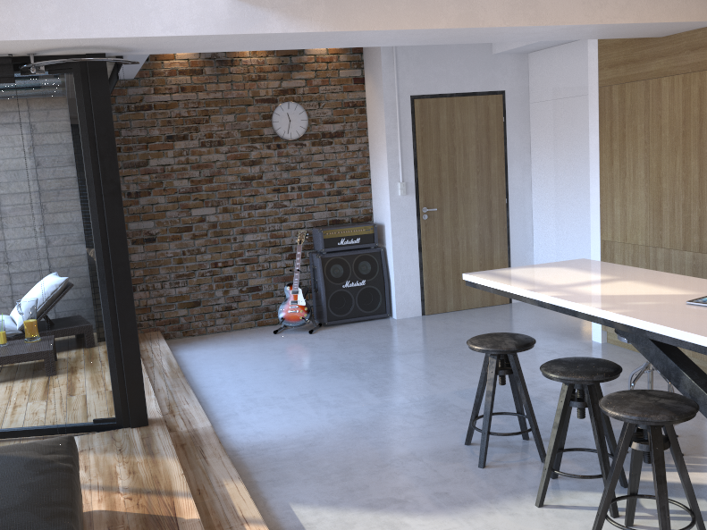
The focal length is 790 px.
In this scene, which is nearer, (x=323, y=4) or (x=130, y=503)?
(x=130, y=503)

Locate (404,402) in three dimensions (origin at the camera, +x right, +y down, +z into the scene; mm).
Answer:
(335, 907, 5208)

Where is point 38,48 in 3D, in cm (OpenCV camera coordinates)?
(-153, -105, 384)

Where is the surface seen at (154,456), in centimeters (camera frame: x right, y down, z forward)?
(-101, 97, 397)

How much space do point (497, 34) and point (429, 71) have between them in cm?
301

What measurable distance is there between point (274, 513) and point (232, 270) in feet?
13.7

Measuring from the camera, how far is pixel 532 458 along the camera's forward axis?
417 centimetres

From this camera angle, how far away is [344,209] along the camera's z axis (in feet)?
26.1

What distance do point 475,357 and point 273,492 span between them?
2.66 m

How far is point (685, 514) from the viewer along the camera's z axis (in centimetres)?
346

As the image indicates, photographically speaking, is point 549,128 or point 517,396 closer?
point 517,396

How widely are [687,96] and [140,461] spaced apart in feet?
13.3

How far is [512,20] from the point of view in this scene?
4.36 metres

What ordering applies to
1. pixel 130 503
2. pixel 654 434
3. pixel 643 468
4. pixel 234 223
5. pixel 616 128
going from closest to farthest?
pixel 654 434 → pixel 130 503 → pixel 643 468 → pixel 616 128 → pixel 234 223

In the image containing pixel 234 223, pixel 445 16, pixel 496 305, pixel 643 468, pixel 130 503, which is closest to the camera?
pixel 130 503

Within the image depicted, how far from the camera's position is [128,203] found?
7243 millimetres

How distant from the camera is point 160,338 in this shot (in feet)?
23.5

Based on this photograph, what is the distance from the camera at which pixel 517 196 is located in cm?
806

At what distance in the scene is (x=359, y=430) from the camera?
474 centimetres

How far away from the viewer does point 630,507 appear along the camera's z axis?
3325 millimetres

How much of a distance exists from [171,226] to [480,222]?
3.02m

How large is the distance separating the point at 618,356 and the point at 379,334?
6.93ft

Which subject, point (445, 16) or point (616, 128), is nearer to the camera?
point (445, 16)
